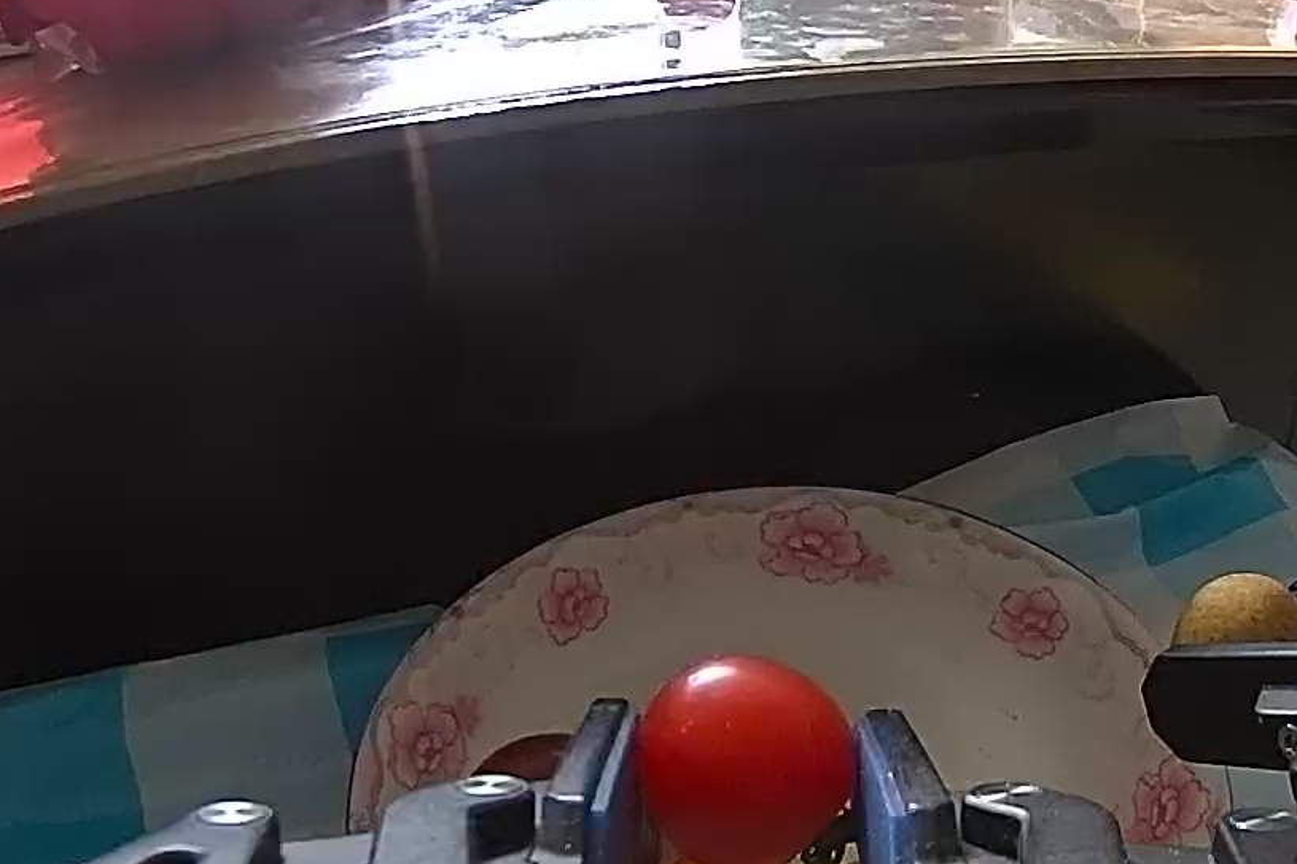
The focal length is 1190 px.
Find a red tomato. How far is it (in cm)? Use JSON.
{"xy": [740, 748], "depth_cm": 13.6}
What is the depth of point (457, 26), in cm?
30.9
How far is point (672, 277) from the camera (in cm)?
28.2
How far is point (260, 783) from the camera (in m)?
0.260
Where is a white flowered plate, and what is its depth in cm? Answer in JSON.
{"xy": [1016, 662], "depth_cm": 27.9}
